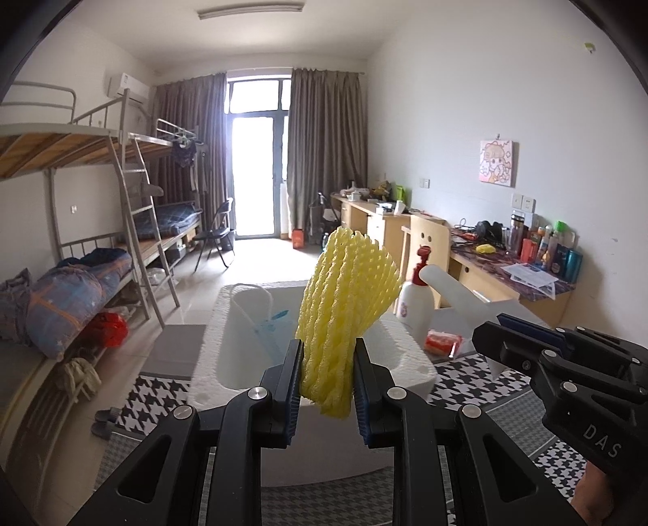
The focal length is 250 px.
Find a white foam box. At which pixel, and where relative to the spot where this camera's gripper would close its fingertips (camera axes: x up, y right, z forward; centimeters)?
[409,348], offset (-1.8, 6.7, 5.5)

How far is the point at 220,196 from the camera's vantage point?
127.52 inches

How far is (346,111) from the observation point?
3092mm

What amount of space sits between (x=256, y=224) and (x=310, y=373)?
3899 mm

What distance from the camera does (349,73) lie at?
282.0 centimetres

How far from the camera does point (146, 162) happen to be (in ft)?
8.976

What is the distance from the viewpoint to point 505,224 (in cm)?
122.4

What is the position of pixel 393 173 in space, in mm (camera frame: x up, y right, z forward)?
(1299, 804, 2703)

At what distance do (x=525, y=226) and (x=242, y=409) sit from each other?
1451 millimetres

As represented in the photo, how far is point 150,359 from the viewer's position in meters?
0.354

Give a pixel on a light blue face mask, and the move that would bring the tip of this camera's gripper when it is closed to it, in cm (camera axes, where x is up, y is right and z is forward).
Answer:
(271,328), offset (-1.1, -5.2, 10.9)

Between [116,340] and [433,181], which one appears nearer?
[116,340]

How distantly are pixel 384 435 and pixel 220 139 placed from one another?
384.0cm

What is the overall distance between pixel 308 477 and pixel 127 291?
2.377m

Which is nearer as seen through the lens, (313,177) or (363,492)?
(363,492)

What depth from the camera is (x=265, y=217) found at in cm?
371.1

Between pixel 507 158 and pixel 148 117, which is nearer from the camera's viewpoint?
pixel 507 158

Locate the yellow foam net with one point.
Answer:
[348, 295]

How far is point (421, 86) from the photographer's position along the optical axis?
1.735m

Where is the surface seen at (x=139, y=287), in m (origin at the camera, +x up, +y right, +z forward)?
(-0.038, -1.458, 1.566)
